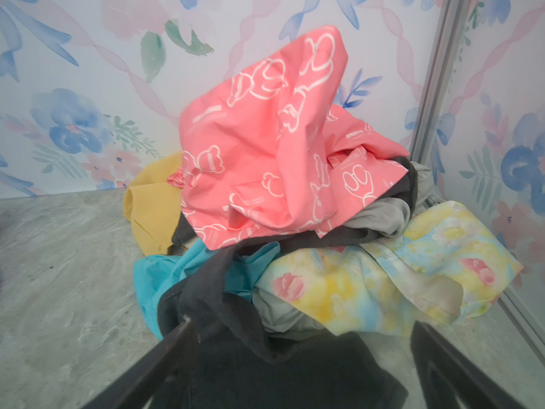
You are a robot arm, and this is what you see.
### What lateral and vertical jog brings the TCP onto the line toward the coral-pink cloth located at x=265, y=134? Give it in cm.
left 3.5, up 4.4

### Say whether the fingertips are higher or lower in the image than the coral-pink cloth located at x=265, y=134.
lower

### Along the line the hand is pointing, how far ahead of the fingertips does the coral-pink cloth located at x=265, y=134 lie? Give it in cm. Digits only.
16.4

